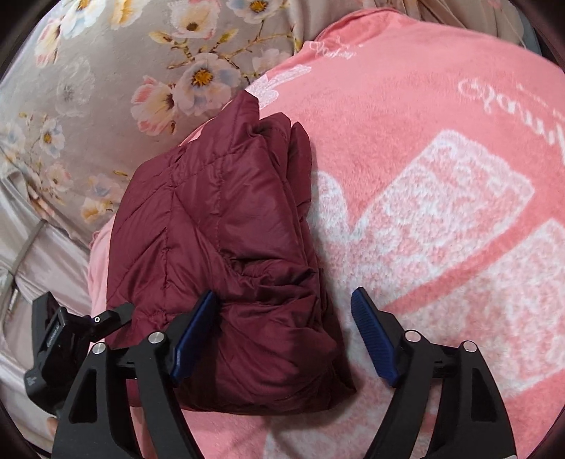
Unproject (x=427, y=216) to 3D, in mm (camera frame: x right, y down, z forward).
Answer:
(86, -12, 110)

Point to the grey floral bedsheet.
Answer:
[106, 70]

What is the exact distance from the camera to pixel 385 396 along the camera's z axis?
76 millimetres

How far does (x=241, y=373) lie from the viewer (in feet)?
0.26

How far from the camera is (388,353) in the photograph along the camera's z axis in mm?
62

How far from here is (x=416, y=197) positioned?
4.76 inches

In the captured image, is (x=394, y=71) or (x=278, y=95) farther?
(x=278, y=95)

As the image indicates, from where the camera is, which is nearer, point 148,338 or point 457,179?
point 148,338

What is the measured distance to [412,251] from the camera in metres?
0.11

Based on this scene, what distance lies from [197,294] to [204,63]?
0.72m

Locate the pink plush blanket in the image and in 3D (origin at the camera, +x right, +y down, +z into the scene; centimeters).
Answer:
(441, 218), at (9.2, -1.1, 10.4)

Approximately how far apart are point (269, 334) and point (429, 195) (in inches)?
4.83

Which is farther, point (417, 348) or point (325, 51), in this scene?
point (325, 51)

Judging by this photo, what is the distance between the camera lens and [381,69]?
0.783 ft

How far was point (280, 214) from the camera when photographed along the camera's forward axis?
0.376 ft

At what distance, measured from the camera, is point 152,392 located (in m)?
0.04

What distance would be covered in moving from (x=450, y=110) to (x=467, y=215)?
0.12 m

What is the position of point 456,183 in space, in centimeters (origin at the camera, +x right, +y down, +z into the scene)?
(11.1, -3.5, 10.5)

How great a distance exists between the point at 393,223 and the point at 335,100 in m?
0.22

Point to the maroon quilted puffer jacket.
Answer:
[226,254]
